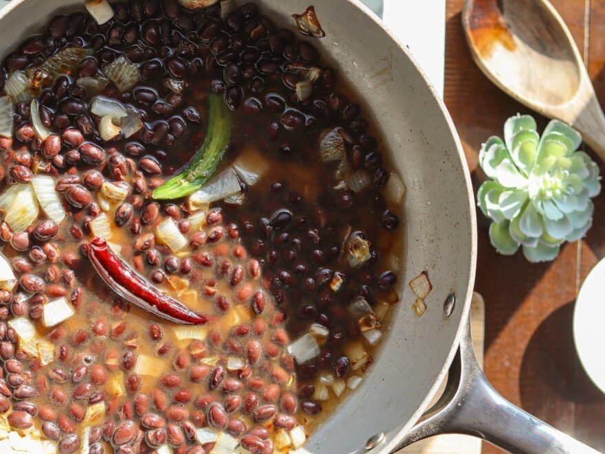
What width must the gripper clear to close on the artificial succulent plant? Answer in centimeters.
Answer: 6.7 centimetres
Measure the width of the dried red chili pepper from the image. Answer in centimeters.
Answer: 1.3 centimetres
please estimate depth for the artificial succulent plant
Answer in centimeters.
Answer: 57.8 centimetres
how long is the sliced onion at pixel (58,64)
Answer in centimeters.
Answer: 3.3 centimetres
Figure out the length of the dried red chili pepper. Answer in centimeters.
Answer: 6.9 centimetres
